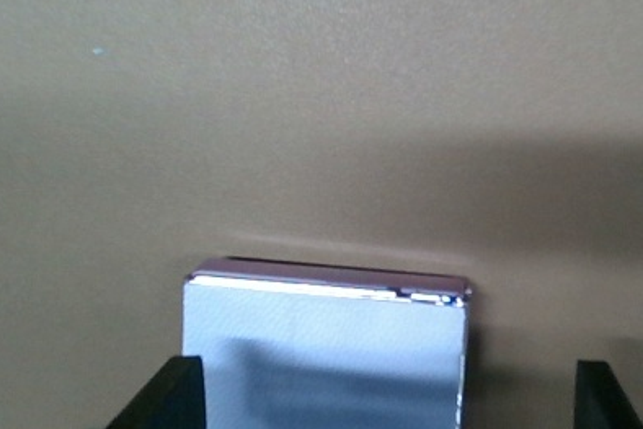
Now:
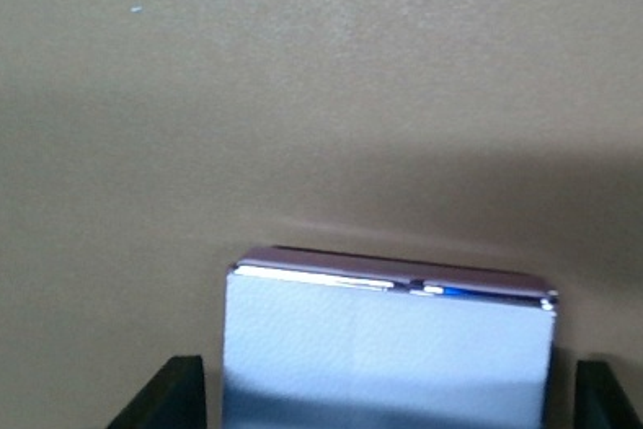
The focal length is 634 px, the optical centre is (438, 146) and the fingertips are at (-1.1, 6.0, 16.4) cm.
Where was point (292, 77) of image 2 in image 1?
[262, 82]
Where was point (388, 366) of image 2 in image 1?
[325, 360]
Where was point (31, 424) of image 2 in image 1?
[19, 424]
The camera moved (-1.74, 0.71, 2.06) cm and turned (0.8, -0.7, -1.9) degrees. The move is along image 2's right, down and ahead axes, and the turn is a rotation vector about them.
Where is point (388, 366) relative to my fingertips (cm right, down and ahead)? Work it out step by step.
Same point in image 1: (325, 360)
Lens distortion: small
With the camera's turn undone = (325, 360) rotated by (-0.8, 0.7, 1.9) degrees = (325, 366)
Disparity in x = 325 - 388 = -63 px
Pixels from centre = 325 - 438 = -113 px
Depth = (focal length × move right - pixels from centre × move ahead) / disparity = (634 × (-1.74) - (-113) × 2.06) / (-63) = (-1103.16 - (-232.78)) / (-63) = -870.38 / (-63) = 13.8 cm
Right of the camera = (x - centre x) × depth / focal length = (388 - 438) × 13.8 / 634 = -1.1 cm
Down from the camera = (y - centre y) × depth / focal length = (366 - 146) × 13.8 / 634 = 4.8 cm
From the fingertips = (right, down, depth) - fingertips = (-1.1, 4.8, 13.8) - (-1.1, 6.0, 16.4) = (0.0, -1.2, -2.6) cm
Between the fingers? maybe
